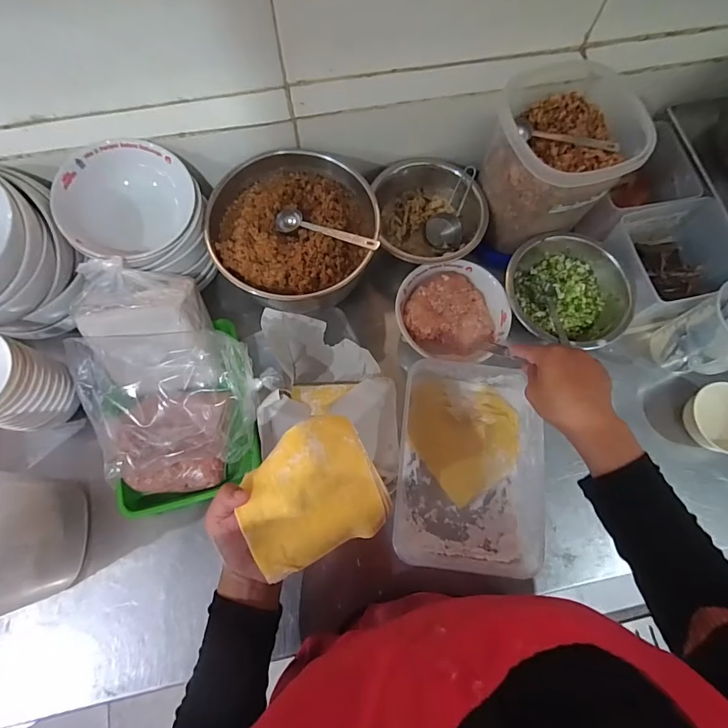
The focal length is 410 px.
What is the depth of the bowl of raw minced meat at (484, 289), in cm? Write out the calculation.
Endpoints: (395, 310), (511, 310)
True size ≈ 16.0 cm
Size in pixels = 511 − 395 = 116 px
Distance from the camera = focal length × true size / size in pixels = 410 × 16.0 / 116 = 56.6 cm
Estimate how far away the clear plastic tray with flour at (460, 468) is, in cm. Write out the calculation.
Endpoints: (469, 362), (469, 572)
True size ≈ 26.1 cm
Size in pixels = 572 − 362 = 210 px
Distance from the camera = focal length × true size / size in pixels = 410 × 26.1 / 210 = 51.0 cm
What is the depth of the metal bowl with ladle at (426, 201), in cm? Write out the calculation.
Endpoints: (379, 211), (488, 211)
True size ≈ 15.6 cm
Size in pixels = 488 − 379 = 109 px
Distance from the camera = focal length × true size / size in pixels = 410 × 15.6 / 109 = 58.7 cm
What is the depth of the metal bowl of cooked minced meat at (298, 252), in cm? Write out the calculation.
Endpoints: (205, 228), (380, 228)
True size ≈ 23.0 cm
Size in pixels = 380 − 205 = 175 px
Distance from the camera = focal length × true size / size in pixels = 410 × 23.0 / 175 = 53.9 cm
